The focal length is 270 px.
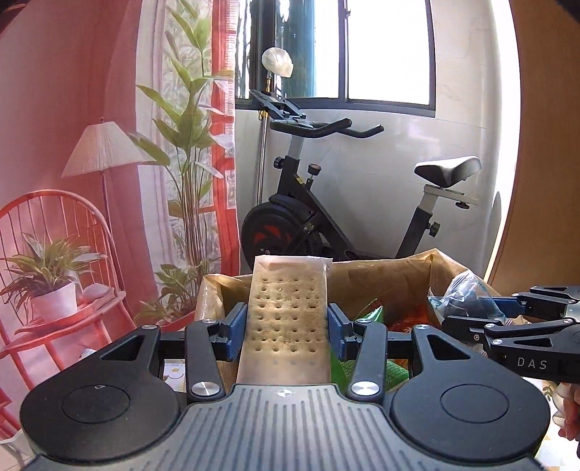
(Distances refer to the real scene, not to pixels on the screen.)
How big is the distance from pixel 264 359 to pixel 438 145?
3.856ft

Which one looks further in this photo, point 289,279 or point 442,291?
point 442,291

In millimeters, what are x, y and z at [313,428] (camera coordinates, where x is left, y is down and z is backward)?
(-6, 39, -48)

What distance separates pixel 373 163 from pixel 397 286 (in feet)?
3.222

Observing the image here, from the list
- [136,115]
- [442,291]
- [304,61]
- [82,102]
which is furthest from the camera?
[304,61]

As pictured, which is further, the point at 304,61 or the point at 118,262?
the point at 304,61

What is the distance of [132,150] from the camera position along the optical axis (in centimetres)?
61.1

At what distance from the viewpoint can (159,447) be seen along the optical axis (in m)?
0.039

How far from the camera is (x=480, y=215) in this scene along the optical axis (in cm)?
93.6

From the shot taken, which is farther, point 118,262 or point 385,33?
point 385,33

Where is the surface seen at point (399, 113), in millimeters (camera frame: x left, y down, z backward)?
(-503, -583, -1026)

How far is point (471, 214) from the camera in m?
0.966

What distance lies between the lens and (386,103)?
1.139 meters

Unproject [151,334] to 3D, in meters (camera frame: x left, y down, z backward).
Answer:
(0.048, 0.032, -0.086)

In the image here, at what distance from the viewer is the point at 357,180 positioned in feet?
4.109

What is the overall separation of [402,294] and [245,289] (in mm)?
202

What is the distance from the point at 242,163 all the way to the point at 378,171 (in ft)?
2.357

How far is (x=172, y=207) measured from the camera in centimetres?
78.0

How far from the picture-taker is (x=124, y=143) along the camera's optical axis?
0.582 meters

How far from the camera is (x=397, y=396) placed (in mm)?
55

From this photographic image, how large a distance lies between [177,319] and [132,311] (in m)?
0.194

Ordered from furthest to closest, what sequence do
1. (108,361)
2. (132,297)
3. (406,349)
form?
1. (132,297)
2. (406,349)
3. (108,361)

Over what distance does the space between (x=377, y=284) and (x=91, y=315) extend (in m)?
0.728
